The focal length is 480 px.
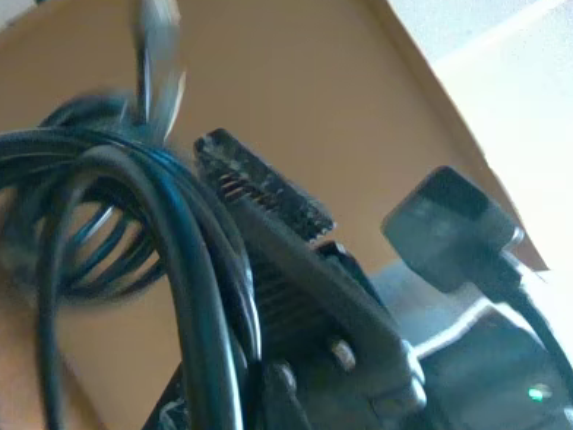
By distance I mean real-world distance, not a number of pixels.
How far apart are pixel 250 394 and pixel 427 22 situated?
2192mm

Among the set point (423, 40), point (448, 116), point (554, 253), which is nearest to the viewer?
point (448, 116)

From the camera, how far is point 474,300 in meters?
0.218

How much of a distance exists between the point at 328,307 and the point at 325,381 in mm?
29

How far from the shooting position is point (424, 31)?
6.668 ft

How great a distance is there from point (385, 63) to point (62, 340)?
0.734 metres

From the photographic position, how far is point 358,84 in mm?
804

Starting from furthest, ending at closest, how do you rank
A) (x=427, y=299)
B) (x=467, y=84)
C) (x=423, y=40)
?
(x=467, y=84) → (x=423, y=40) → (x=427, y=299)

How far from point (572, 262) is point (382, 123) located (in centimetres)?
209.4

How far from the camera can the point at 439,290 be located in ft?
0.678

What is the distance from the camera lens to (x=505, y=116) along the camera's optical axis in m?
2.260

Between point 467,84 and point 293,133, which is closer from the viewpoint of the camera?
point 293,133

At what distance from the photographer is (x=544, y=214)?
2392 mm

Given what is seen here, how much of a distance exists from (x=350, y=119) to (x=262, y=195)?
620 mm

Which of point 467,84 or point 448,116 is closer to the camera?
point 448,116

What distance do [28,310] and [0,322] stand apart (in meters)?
0.089

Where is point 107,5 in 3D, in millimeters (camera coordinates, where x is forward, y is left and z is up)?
(807, 315, 369)

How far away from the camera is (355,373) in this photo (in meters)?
0.168

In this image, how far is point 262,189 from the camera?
0.213m

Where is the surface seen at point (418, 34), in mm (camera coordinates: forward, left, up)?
(2032, -543, 749)

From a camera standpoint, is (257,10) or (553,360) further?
(257,10)

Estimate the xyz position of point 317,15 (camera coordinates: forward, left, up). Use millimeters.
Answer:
(806, -51, 334)

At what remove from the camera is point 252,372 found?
0.088m
